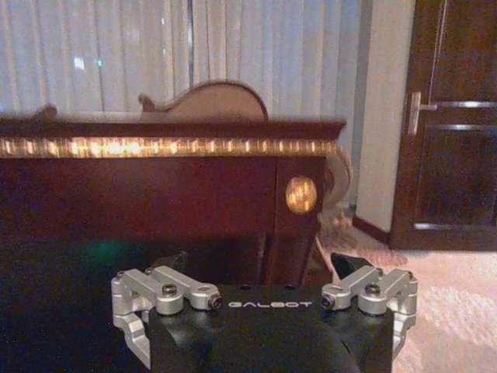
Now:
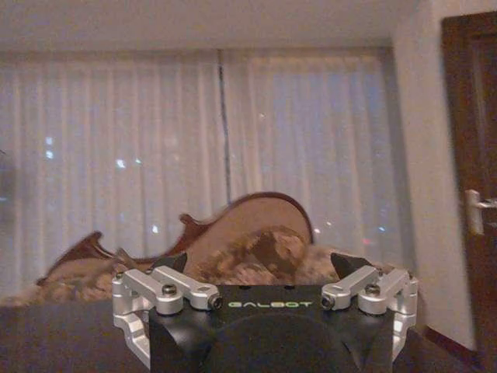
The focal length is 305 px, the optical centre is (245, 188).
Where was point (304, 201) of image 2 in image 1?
[267, 100]
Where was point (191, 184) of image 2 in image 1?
[152, 70]
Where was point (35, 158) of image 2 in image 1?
out of view
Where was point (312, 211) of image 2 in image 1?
[273, 111]
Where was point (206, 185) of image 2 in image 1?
[168, 73]
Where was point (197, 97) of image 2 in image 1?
out of view
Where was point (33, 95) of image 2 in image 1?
out of view
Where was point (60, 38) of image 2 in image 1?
out of view
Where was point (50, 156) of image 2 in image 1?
out of view
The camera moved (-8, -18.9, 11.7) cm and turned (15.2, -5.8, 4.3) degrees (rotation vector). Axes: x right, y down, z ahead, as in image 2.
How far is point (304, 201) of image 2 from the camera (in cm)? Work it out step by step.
Match in image 1: (267, 100)
Lens distortion: small
Corrected for the turn = (267, 100) rotated by (-15.2, 5.8, -4.3) degrees = (293, 180)
Parallax in y = 180 - 201 = -21 px
Pixels from centre = 180 - 188 = -8 px
Depth = (focal length · move down - pixels from centre · move ahead) / parallax = (305 · (-18.9) - (-8) · 11.7) / (-21) = (-5764.5 - (-93.6)) / (-21) = -5670.9 / (-21) = 270.0 cm
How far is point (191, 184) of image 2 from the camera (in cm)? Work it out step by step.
Match in image 1: (152, 70)
Lens distortion: small
Corrected for the turn = (152, 70) rotated by (-15.2, 5.8, -4.3) degrees = (184, 163)
Parallax in y = 163 - 184 = -21 px
Pixels from centre = 163 - 188 = -25 px
Depth = (focal length · move down - pixels from centre · move ahead) / parallax = (305 · (-18.9) - (-25) · 11.7) / (-21) = (-5764.5 - (-292.5)) / (-21) = -5472 / (-21) = 260.6 cm
